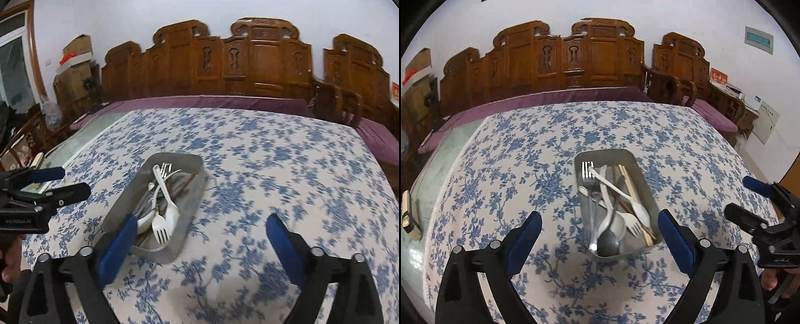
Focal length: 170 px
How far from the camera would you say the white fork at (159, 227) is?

25.4 centimeters.

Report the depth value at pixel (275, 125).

52.8 centimeters.

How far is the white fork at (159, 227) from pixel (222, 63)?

127.8 centimeters.

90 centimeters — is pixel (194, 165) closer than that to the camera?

Yep.

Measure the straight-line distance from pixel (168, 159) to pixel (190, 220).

15.3 centimeters.

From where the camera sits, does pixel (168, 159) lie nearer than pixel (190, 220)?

Nope.

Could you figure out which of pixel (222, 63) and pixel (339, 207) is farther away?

Pixel (222, 63).

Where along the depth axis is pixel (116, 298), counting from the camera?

17.1 centimeters.

